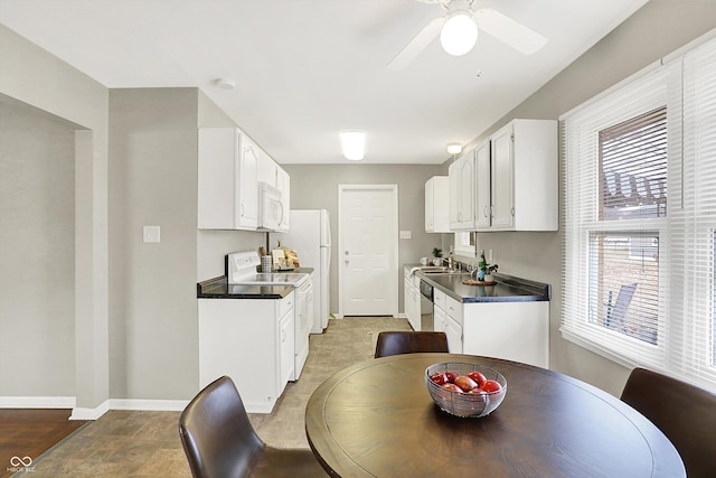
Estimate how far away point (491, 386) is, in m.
1.07
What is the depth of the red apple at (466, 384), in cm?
108.3
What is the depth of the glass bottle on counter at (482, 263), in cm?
348.6
